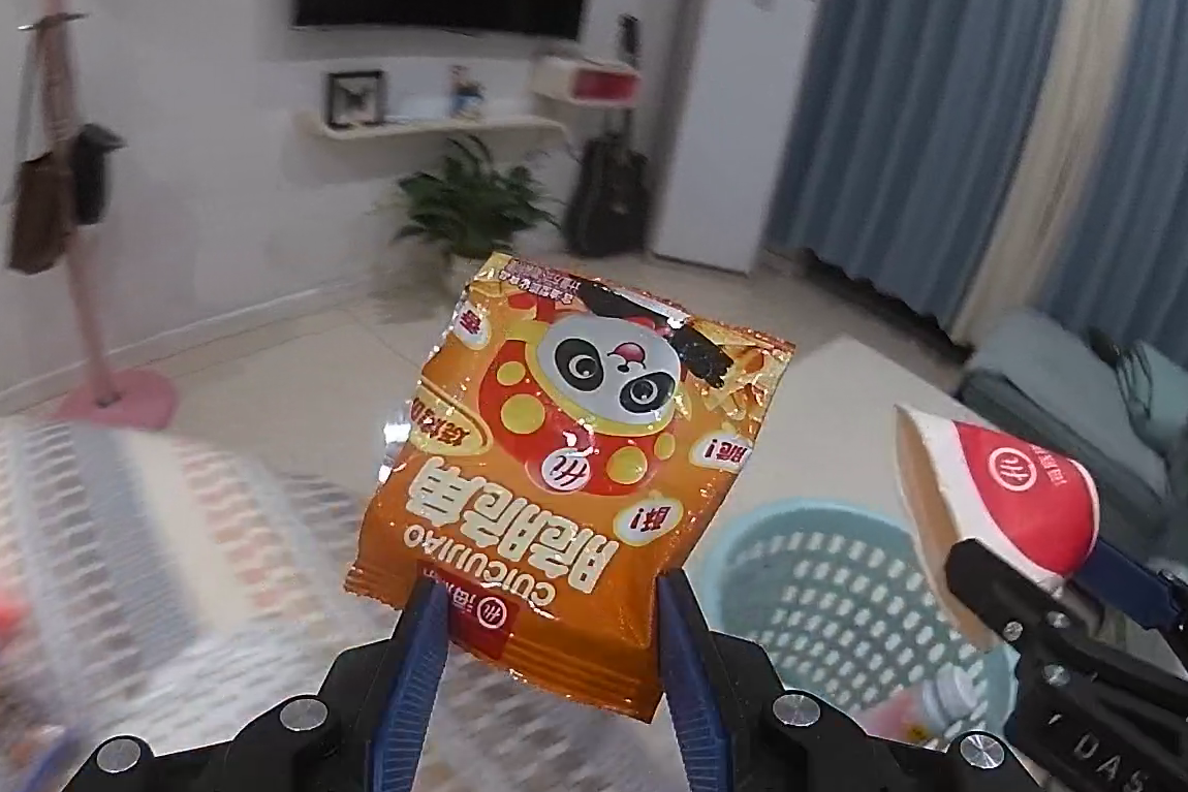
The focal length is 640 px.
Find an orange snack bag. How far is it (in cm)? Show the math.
Pixel: (585, 420)
Opposite edges: (411, 417), (701, 529)
Size in the image = sqrt((701 - 411)**2 + (529 - 417)**2) = 311 px
Real size ~ 6.8 cm
Distance = focal length * real size / size in the image = 640 * 6.8 / 311 = 14.0 cm
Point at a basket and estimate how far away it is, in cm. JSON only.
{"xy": [825, 583], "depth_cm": 51.2}
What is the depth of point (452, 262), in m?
1.939
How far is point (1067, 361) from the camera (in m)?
1.486
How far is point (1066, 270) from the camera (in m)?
1.828
